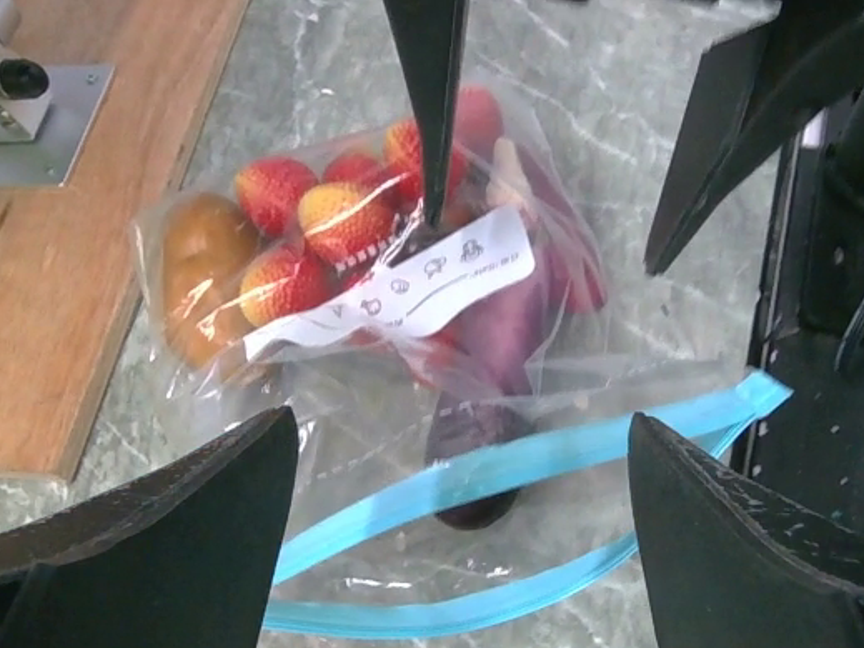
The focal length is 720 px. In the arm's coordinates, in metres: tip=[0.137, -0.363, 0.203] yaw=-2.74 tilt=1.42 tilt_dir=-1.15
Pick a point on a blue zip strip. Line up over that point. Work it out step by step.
Blue zip strip: at (528, 470)
Where the gripper would land: (483, 501)
Offset right in the image ≈ 0.011 m
Offset up in the image ≈ 0.008 m
Image right, in the arm's axes = (cos(yaw), sin(yaw)) = (cos(-2.74), sin(-2.74)) = (-0.920, -0.391)
Image up, in the arm's axes = (-sin(yaw), cos(yaw)) = (0.391, -0.920)
Move = offset right × image right + offset up × image up = 0.011 × (-0.920, -0.391) + 0.008 × (0.391, -0.920) = (-0.007, -0.012) m
New position = tip + move = (0.137, -0.363) + (-0.007, -0.012) = (0.130, -0.375) m
Length of the move = √((-0.007)² + (-0.012)²) = 0.014 m
Lined up already (within 0.02 m)? 0.014 < 0.02, so yes
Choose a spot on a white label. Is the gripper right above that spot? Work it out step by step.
White label: at (405, 297)
Where the gripper would land: (483, 501)
Offset right in the image ≈ -0.037 m
Offset up in the image ≈ 0.098 m
Image right, in the arm's axes = (cos(yaw), sin(yaw)) = (cos(-2.74), sin(-2.74)) = (-0.920, -0.391)
Image up, in the arm's axes = (-sin(yaw), cos(yaw)) = (0.391, -0.920)
Move = offset right × image right + offset up × image up = -0.037 × (-0.920, -0.391) + 0.098 × (0.391, -0.920) = (0.072, -0.076) m
New position = tip + move = (0.137, -0.363) + (0.072, -0.076) = (0.209, -0.439) m
Length of the move = √(0.072² + (-0.076)²) = 0.105 m
Lined up (within 0.02 m)? 0.105 ≥ 0.02, so no
